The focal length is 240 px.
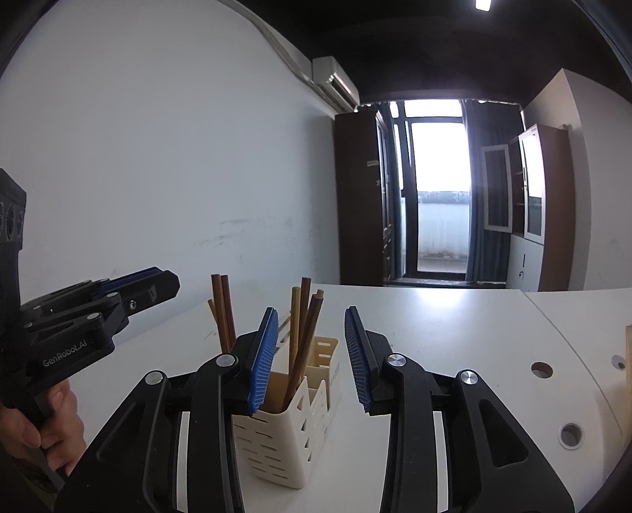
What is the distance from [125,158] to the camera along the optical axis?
53.8cm

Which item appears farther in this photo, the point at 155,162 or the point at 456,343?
the point at 155,162

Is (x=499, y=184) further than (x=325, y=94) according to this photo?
Yes

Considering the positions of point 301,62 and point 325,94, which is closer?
point 301,62

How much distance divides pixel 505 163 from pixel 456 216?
98.9cm

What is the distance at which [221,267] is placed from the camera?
988mm

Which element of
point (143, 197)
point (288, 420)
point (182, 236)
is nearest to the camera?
point (288, 420)

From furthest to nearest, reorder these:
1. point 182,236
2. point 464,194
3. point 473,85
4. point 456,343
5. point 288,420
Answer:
point 464,194 > point 473,85 > point 182,236 > point 456,343 > point 288,420

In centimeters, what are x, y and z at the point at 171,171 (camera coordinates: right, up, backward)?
(-51.9, 31.3, -72.2)

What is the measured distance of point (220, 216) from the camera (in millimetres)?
972

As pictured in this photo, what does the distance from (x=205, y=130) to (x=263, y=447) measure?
1056mm

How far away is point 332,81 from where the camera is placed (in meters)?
1.68

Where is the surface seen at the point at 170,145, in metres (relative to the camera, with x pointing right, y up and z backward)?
(-0.528, 0.409, -0.694)

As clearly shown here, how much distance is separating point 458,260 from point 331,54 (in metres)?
2.94

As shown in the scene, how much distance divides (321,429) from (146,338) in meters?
0.58

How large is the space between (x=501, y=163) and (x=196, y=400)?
3.10 metres

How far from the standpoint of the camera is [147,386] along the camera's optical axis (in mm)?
63

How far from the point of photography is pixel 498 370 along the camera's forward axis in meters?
0.34

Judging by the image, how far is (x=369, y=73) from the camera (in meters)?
2.13

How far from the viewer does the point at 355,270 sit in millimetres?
2342

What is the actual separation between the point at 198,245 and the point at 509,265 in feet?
9.70

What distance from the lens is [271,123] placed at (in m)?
1.25

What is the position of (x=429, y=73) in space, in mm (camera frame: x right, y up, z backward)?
(1267, 2067, -1894)
